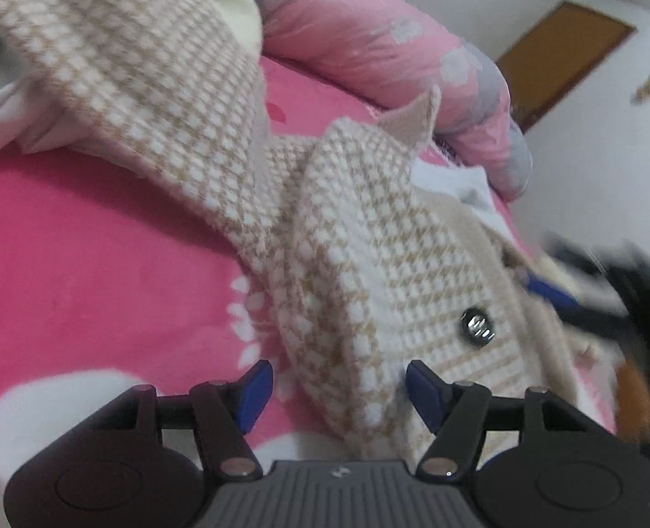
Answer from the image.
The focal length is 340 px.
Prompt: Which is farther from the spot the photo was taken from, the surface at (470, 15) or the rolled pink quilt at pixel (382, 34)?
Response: the surface at (470, 15)

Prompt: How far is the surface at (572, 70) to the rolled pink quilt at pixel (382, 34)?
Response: ~219 cm

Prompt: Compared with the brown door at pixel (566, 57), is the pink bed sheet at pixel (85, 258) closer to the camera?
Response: yes

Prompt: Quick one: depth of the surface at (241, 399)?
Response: ~10 cm

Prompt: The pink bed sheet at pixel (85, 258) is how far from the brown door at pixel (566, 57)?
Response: ~289 cm

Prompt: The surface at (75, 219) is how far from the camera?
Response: ~16 cm

